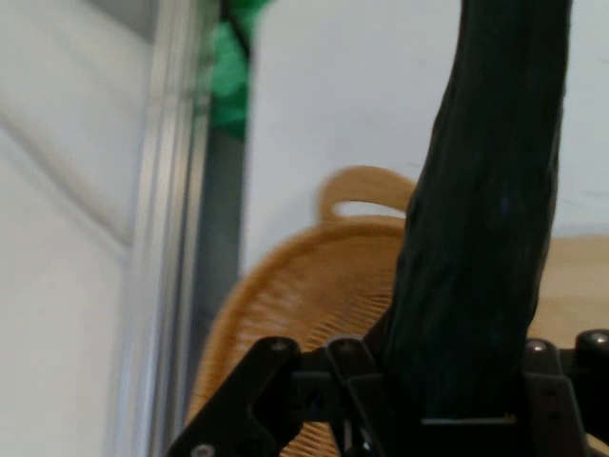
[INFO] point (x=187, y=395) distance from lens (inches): 27.3
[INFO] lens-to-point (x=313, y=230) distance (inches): 17.3
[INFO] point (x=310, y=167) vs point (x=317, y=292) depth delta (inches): 3.8
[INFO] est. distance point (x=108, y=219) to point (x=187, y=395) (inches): 9.3
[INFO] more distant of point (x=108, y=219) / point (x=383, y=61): point (x=108, y=219)
